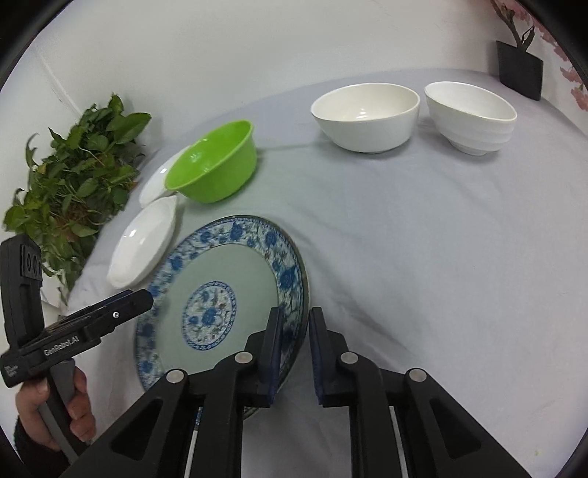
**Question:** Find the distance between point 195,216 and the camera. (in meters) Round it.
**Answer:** 0.27 meters.

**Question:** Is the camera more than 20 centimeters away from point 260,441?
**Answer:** Nope.

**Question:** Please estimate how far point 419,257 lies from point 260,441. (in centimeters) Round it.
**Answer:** 16 centimeters.

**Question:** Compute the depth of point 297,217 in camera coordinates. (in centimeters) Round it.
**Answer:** 20 centimeters.

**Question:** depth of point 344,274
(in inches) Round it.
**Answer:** 6 inches.

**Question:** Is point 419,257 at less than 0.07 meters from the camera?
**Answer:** Nope.

